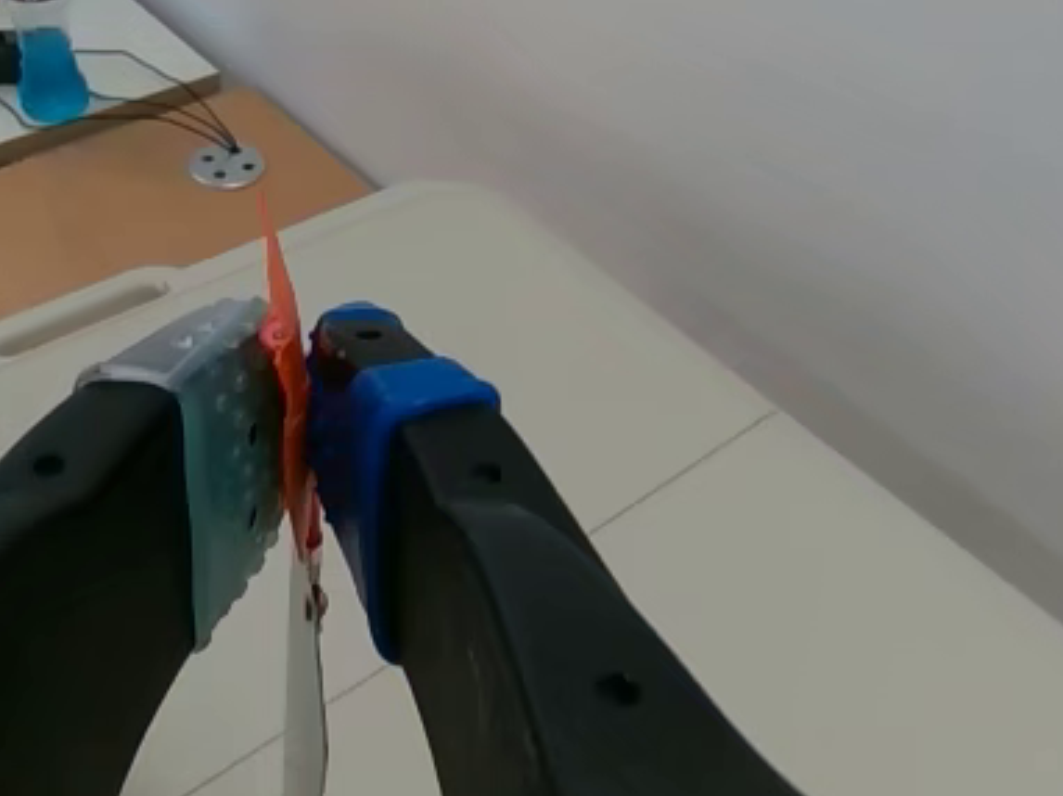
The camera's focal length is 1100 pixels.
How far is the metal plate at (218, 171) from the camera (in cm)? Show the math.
Real size ≈ 7.4 cm
Opposite edges: (190, 166), (265, 166)
Size in the image = 265 − 190 = 75 px
Distance from the camera = focal length × real size / size in the image = 1100 × 7.4 / 75 = 108.5 cm
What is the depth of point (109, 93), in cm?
113.6
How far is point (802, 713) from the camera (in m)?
0.458
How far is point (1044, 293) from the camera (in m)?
0.583
